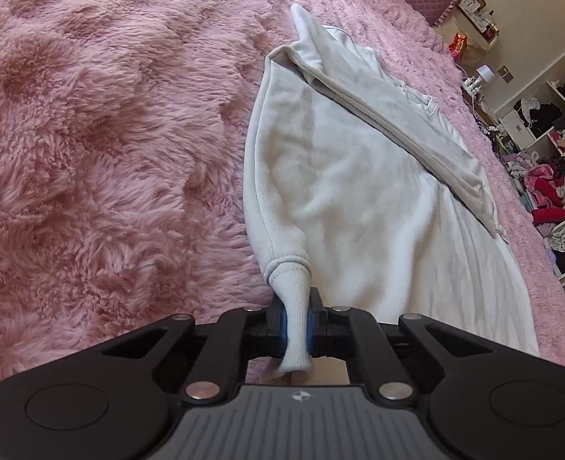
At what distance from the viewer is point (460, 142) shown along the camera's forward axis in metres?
0.635

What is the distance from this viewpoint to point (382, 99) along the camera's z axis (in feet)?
1.440

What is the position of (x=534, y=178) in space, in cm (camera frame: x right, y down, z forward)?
(197.4, -38.4, 201.5)

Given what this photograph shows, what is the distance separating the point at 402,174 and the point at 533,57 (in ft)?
9.602

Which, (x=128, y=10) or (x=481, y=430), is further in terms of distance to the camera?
(x=128, y=10)

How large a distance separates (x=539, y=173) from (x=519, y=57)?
1022 millimetres

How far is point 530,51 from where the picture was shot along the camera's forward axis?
6.214 feet

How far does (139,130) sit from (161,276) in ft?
0.279

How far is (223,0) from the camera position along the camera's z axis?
1.073 feet

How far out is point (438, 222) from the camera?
1.130ft

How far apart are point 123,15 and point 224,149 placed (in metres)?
0.154

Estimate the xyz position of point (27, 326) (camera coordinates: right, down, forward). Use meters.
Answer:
(-0.098, 0.038, 0.094)

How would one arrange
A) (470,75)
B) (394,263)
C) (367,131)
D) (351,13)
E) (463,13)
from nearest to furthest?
(394,263) → (367,131) → (351,13) → (463,13) → (470,75)

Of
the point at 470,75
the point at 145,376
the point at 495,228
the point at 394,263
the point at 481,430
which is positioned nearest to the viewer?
the point at 481,430

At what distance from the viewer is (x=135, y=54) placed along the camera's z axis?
0.608ft

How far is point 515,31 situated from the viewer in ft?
5.865

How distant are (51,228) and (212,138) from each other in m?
0.110

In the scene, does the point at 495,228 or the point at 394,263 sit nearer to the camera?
the point at 394,263

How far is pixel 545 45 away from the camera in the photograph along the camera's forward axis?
70.84 inches

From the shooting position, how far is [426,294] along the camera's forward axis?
0.867ft

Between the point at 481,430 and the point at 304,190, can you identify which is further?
the point at 304,190

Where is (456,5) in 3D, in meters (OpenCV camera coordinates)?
(1.157, -1.511, 1.606)

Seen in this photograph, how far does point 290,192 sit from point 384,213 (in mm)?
110
